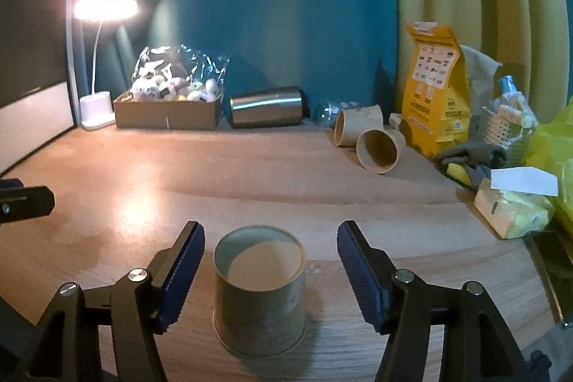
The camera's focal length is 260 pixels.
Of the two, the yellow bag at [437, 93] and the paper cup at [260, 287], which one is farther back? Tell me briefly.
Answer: The yellow bag is the farther one.
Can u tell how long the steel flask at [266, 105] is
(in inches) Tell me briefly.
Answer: It's 6.5 inches long.
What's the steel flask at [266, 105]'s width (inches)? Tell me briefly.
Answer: Around 3.1 inches, I'd say.
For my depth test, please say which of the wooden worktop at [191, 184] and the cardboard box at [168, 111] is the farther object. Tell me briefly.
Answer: The cardboard box lies farther out.
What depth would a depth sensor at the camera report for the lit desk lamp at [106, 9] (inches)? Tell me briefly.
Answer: Maybe 16.3 inches.
